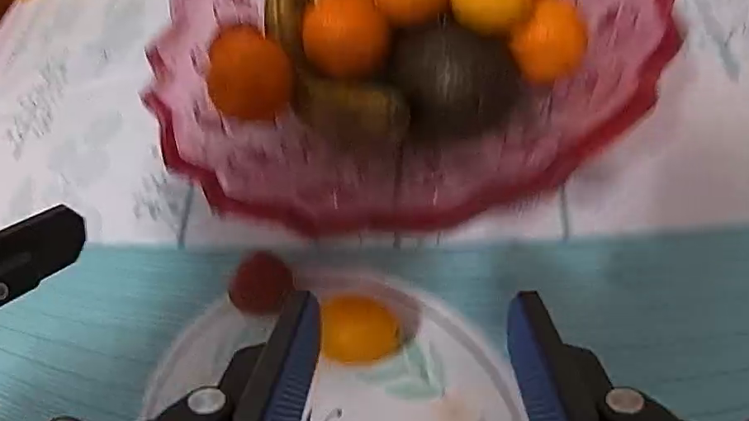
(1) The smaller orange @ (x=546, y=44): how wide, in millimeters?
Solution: 31
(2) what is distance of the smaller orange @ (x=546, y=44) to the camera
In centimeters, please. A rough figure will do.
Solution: 21
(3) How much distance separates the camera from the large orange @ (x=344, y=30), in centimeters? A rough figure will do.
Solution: 22
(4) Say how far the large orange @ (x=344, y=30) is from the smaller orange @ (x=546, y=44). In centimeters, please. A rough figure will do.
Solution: 9
